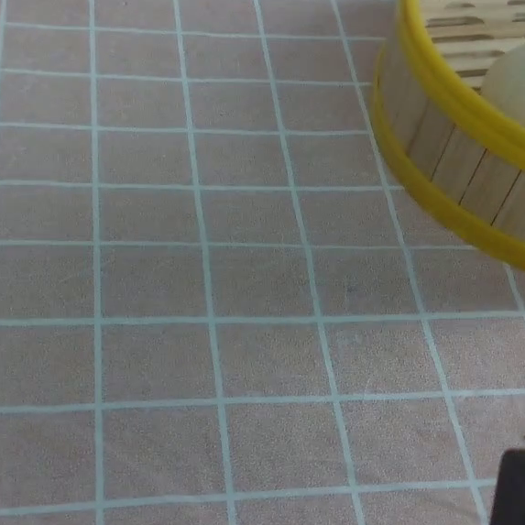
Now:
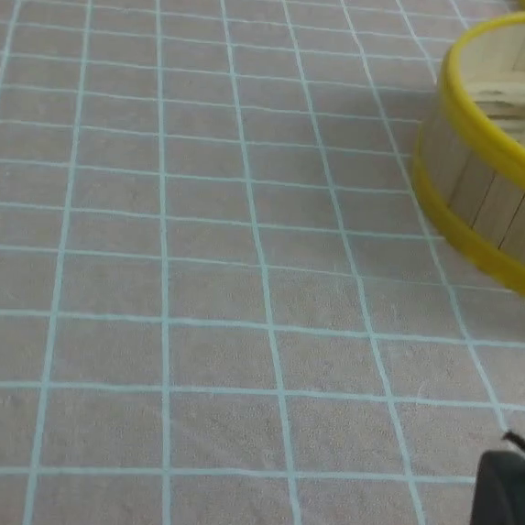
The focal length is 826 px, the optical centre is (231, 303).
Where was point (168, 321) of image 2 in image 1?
[100, 322]
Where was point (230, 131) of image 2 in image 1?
[171, 66]
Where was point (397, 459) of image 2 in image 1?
[340, 469]
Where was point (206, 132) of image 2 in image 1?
[143, 69]
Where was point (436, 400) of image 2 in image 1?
[385, 393]
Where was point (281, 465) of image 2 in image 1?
[220, 487]
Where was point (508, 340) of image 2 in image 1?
[466, 311]
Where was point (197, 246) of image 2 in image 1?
[133, 221]
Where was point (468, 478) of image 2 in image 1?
[415, 484]
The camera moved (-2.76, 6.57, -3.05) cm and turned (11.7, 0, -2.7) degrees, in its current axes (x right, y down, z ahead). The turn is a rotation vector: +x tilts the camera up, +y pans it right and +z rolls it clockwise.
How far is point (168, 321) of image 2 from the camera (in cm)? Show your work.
Same point in image 1: (100, 322)
Lens distortion: small
With the camera's turn undone = (100, 322) rotated by (-11.7, 0, 2.7) degrees = (92, 487)
Disparity in y = 487 − 321 = 166 px
Pixels from centre = 487 − 303 = 184 px
Depth = (focal length × move down − pixels from centre × move ahead) ÷ disparity = (826 × 6.57 − 184 × (-3.05)) ÷ 166 = (5426.82 − (-561.2)) ÷ 166 = 5988.02 ÷ 166 = 36.1 cm
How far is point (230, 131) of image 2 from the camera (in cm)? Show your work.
Same point in image 1: (171, 66)
Lens distortion: small
With the camera's turn undone = (171, 66) rotated by (-11.7, 0, 2.7) degrees = (180, 238)
Disparity in y = 238 − 131 = 107 px
Pixels from centre = 238 − 303 = -65 px
Depth = (focal length × move down − pixels from centre × move ahead) ÷ disparity = (826 × 6.57 − (-65) × (-3.05)) ÷ 107 = (5426.82 − 198.25) ÷ 107 = 5228.57 ÷ 107 = 48.9 cm
